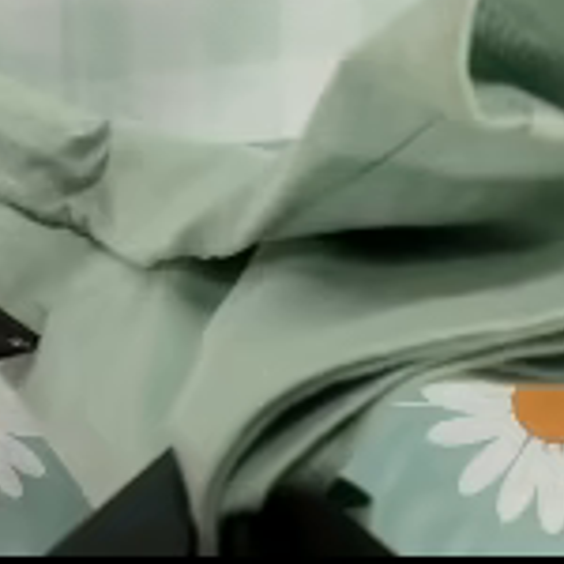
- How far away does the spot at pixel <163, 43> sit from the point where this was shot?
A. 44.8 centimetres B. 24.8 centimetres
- A. 44.8 centimetres
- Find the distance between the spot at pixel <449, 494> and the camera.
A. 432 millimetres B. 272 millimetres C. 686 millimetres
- A. 432 millimetres
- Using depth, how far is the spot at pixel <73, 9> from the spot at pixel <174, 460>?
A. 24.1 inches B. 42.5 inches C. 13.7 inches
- C. 13.7 inches
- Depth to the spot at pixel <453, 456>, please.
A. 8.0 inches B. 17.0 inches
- B. 17.0 inches
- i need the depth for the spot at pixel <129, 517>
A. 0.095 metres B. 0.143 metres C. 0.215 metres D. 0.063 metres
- B. 0.143 metres
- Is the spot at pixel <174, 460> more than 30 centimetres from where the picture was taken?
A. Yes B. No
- B. No
